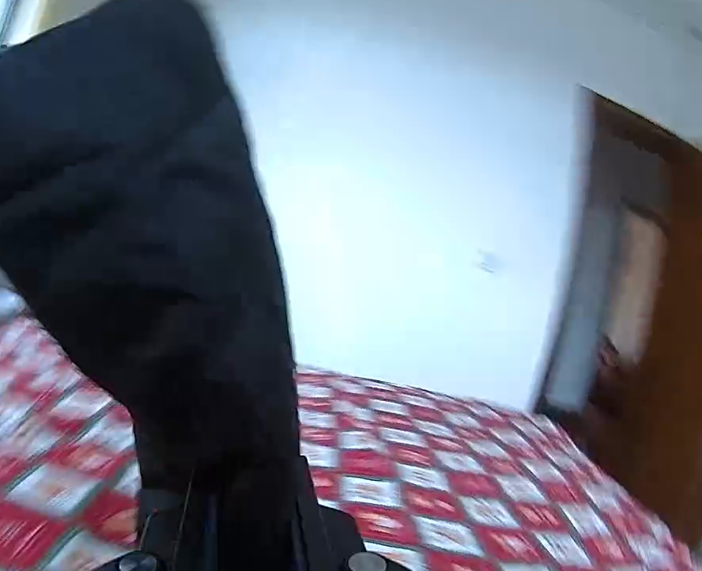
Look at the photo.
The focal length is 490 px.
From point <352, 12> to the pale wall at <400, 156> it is 0.73m.
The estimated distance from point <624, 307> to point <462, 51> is 2.20m.
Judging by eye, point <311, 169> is 2.06m from the camera.
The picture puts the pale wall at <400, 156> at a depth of 2.11m.
